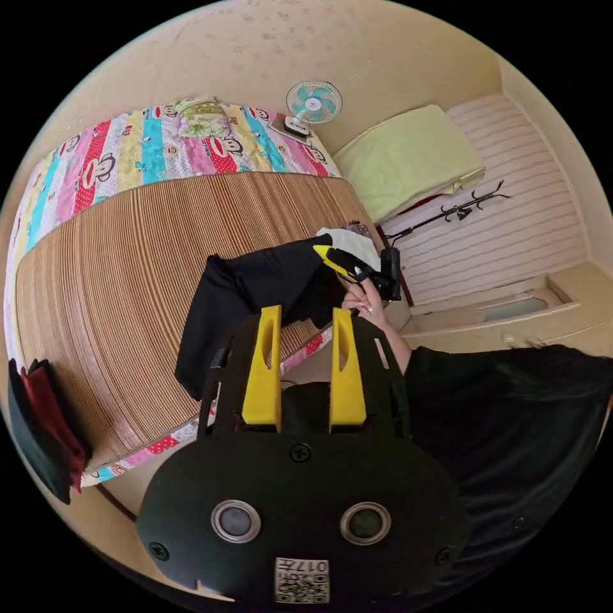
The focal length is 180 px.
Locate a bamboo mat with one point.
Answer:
[128, 268]

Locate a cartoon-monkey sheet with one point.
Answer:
(128, 150)

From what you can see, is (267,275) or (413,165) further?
(413,165)

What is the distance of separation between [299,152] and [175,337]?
48.14 inches

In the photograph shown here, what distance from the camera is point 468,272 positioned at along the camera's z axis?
1.748m

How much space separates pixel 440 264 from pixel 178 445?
2.841 metres

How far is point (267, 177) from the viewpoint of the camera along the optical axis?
695mm

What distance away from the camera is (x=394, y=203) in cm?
159.2

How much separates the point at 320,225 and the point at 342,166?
1599 millimetres

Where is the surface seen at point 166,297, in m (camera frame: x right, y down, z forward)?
(-0.414, -0.045, 0.420)

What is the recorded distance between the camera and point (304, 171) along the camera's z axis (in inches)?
33.67

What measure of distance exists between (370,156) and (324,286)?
1916mm

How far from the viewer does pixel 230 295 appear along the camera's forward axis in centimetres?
49.4

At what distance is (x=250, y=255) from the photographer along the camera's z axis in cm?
56.6

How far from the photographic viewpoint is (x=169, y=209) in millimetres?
438

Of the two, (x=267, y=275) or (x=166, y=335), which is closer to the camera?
(x=166, y=335)

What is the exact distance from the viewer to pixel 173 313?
0.424 metres

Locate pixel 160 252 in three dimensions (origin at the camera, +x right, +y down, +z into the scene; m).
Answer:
(-0.460, -0.187, 0.417)

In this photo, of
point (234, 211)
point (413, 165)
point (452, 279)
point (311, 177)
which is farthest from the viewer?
point (452, 279)

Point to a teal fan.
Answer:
(313,102)
